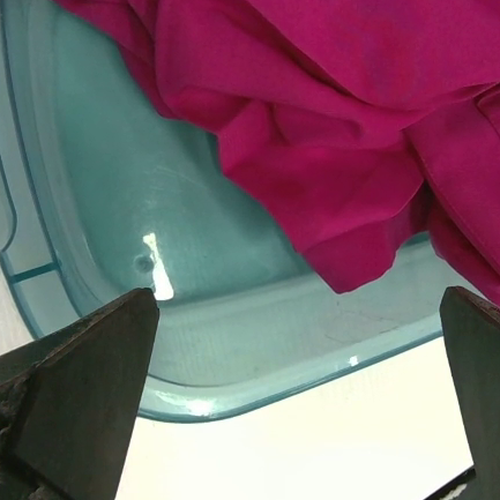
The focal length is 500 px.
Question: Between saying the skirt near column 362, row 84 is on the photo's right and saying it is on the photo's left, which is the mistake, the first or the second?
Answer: the second

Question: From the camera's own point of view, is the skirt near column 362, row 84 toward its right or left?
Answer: right

